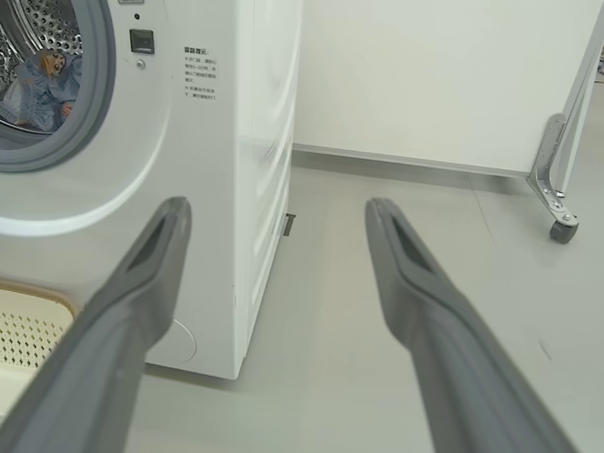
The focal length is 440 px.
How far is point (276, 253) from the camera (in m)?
0.87
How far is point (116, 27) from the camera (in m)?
0.40
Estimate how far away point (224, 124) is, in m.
0.40
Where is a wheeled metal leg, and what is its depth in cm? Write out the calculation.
Location: (562, 231)
Endpoints: (545, 130), (556, 241)
Apparent size = sqrt((556 - 545)^2 + (241 - 130)^2) = 112 px
Real size ≈ 25.9 cm
Distance from the camera = focal length * real size / apparent size = 440 * 25.9 / 112 = 101.8 cm
